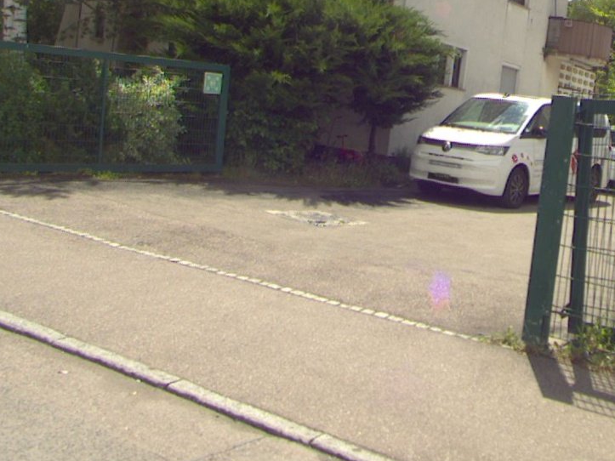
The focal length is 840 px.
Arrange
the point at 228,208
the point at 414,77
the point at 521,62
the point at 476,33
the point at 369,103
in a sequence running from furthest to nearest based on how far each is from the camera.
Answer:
1. the point at 521,62
2. the point at 476,33
3. the point at 369,103
4. the point at 414,77
5. the point at 228,208

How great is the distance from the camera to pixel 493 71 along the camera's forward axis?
806 inches

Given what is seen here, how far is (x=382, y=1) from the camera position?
1500 cm

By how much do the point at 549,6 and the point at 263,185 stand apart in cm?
1270

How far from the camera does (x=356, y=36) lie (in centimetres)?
1374

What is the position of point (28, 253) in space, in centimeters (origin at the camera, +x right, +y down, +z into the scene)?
(-235, 17, 767)

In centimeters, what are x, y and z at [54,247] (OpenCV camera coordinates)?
(-225, 13, 801)

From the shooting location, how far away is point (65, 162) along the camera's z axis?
12034mm

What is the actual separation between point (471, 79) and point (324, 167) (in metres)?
6.15

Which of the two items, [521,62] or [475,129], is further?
[521,62]

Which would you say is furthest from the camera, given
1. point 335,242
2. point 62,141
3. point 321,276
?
point 62,141

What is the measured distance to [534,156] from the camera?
45.8 feet

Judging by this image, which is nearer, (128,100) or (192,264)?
(192,264)

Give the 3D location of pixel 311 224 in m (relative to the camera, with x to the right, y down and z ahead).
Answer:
(0.08, -0.07, 10.16)

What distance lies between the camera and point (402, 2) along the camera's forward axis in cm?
1715

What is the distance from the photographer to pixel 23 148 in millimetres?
11681

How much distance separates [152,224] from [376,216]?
11.1 ft

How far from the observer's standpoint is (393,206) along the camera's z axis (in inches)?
501

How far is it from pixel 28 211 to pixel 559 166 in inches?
241

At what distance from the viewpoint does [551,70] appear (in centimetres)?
2315

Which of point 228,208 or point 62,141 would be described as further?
point 62,141

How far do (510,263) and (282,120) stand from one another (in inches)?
250

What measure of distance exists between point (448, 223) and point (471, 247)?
191 centimetres
